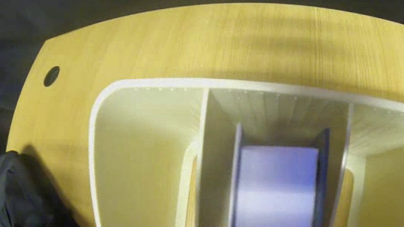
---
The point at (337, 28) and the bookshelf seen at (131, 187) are 36.5 centimeters apart.
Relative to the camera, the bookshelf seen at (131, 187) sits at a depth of 20.2 centimeters.
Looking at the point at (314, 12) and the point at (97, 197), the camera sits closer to the point at (97, 197).
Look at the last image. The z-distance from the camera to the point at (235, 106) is 15.3 centimeters.
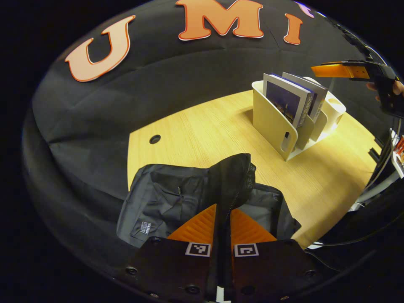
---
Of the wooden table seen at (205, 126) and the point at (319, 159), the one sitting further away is the wooden table seen at (205, 126).
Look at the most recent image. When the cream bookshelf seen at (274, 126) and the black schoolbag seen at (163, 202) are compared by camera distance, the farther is the cream bookshelf.
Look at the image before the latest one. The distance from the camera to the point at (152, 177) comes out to 23.5 centimeters.
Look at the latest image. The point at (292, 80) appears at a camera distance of 30.7 centimeters.
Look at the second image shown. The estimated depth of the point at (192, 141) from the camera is 51.9 centimeters.
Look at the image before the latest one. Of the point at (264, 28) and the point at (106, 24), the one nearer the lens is the point at (264, 28).
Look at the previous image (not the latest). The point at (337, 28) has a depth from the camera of 31.1 centimeters.
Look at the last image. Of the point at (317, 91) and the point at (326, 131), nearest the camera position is the point at (317, 91).
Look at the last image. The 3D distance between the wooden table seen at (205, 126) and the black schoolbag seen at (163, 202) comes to 38.3 centimeters.
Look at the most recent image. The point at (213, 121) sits 57.3 centimeters from the camera.
